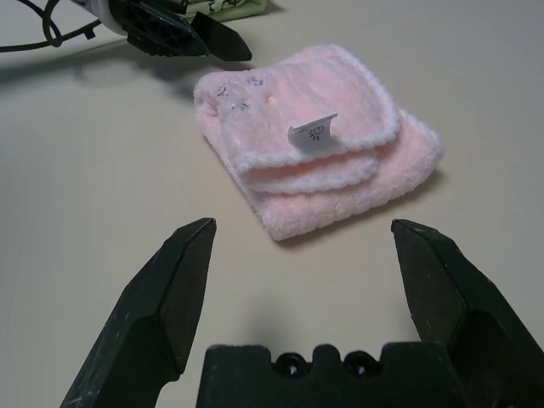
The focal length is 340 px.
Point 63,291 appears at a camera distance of 17.1cm.
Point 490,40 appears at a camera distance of 40.0cm.
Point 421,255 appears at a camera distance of 10.0cm.
